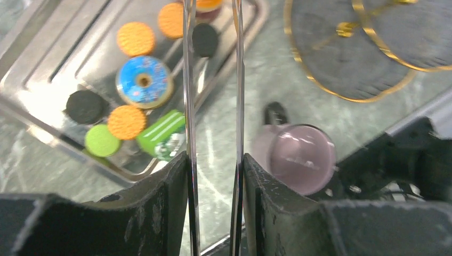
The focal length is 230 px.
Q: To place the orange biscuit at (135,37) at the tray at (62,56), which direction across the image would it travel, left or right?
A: Left.
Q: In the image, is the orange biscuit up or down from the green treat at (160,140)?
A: Up.
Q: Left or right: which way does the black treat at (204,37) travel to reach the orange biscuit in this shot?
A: Left.
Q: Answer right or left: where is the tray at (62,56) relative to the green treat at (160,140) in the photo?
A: Left.
